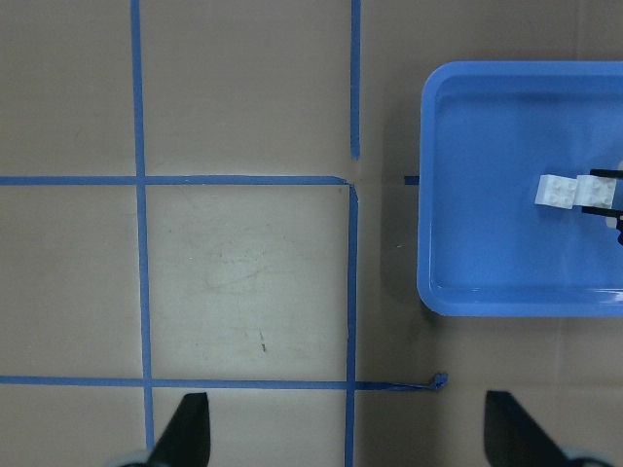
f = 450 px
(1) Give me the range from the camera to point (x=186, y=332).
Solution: 530 millimeters
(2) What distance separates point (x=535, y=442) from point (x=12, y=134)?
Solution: 586 millimeters
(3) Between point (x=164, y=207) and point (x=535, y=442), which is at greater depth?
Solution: point (x=164, y=207)
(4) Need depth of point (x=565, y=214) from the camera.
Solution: 502 millimeters
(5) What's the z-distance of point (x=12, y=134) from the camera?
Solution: 510 millimeters
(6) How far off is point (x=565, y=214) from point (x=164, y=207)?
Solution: 450 millimeters
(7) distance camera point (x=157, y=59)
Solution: 498 millimeters
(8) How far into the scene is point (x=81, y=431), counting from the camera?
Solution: 547 millimeters
